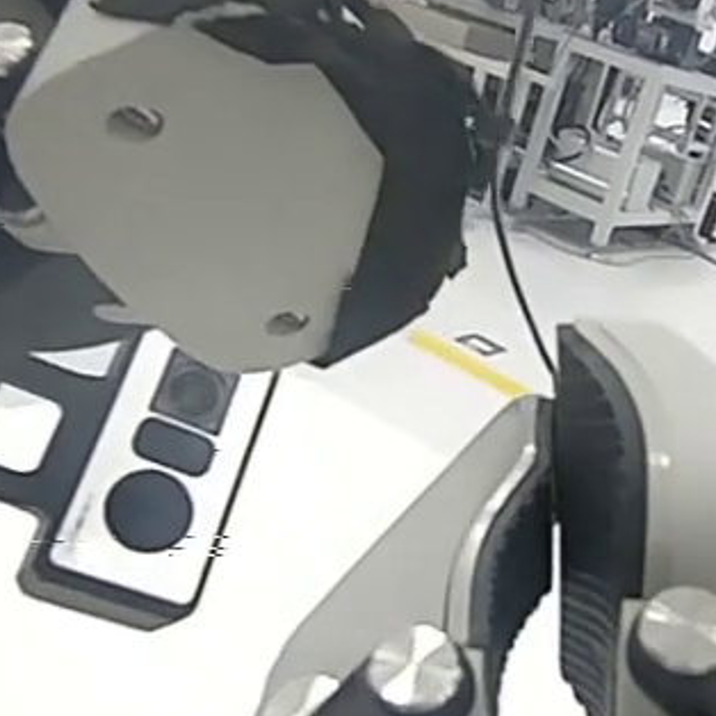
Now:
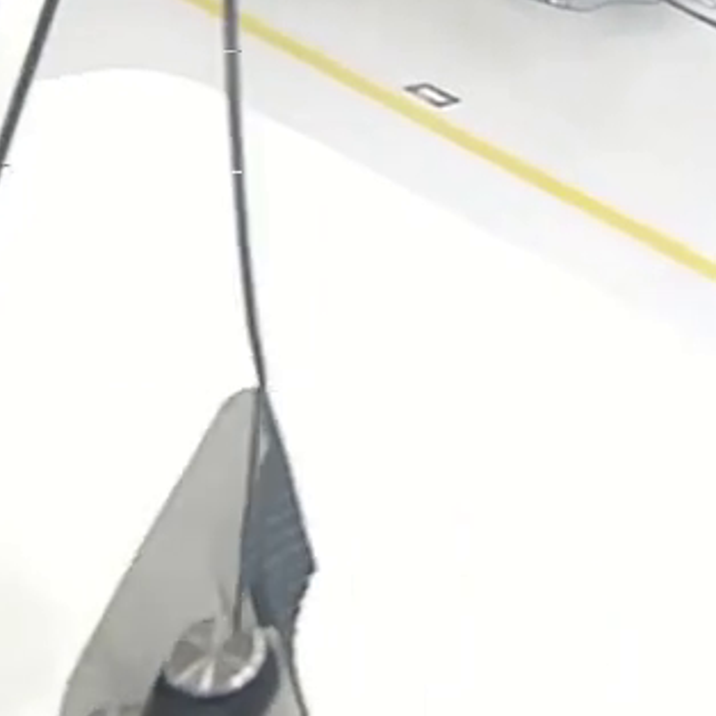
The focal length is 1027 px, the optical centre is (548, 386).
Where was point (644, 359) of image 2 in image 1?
hidden
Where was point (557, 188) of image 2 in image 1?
hidden
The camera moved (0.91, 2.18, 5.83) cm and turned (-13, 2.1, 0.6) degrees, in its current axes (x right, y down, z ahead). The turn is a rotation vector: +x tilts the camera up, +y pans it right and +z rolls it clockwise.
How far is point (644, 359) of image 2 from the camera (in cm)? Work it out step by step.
Match in image 1: hidden, so can't triangulate
Estimated depth ~ 52.4 cm
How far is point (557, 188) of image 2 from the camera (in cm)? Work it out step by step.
Match in image 1: hidden, so can't triangulate
Estimated depth ~ 243.1 cm
